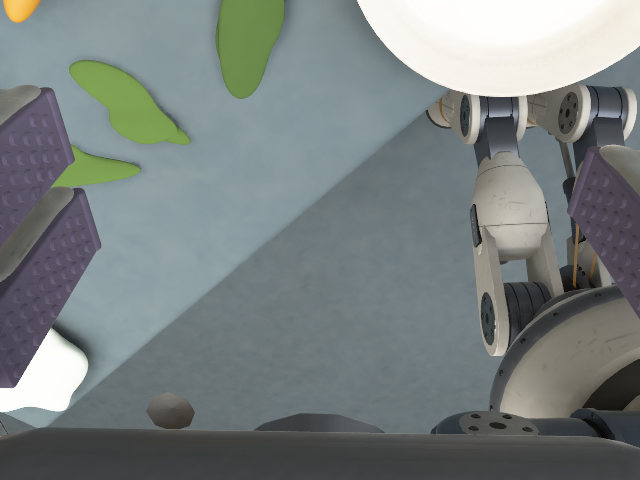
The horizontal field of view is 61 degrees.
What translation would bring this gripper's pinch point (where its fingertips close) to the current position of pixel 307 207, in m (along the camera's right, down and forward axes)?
(-0.015, -0.018, 0.429)

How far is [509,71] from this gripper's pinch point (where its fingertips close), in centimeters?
35.2

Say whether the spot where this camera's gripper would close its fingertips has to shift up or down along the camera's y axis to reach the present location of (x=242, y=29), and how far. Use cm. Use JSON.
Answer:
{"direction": "up", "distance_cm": 15.6}

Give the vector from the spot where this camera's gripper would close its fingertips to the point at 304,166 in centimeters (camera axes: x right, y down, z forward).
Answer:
(-1.7, -5.6, 39.4)

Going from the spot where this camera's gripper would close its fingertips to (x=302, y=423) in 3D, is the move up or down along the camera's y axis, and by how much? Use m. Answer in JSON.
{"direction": "down", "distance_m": 0.025}

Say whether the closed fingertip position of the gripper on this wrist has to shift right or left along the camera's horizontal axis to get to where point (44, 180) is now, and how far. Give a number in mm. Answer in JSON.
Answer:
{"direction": "left", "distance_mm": 61}

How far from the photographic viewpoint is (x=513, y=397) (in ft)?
1.816

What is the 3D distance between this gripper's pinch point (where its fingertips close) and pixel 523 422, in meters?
0.359

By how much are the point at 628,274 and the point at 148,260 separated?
0.555 metres

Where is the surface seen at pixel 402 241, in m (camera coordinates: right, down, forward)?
(0.235, 0.004, 1.536)

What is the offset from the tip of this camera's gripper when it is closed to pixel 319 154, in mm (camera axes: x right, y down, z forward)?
(-2, -66, 386)

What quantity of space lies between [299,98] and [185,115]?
0.107m

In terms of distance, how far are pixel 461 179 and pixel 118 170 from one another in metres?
1.053

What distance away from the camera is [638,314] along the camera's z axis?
0.106m

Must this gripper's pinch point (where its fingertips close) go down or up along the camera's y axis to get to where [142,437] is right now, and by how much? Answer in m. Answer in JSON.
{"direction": "down", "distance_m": 0.024}

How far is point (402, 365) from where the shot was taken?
1.863 metres

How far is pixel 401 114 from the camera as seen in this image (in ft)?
1.613

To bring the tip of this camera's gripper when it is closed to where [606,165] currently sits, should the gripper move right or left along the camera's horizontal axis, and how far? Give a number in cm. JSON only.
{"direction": "right", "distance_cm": 6.1}

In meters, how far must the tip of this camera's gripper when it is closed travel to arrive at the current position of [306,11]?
0.351

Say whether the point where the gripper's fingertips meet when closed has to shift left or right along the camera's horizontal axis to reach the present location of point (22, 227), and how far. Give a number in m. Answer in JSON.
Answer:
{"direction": "left", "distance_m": 0.068}
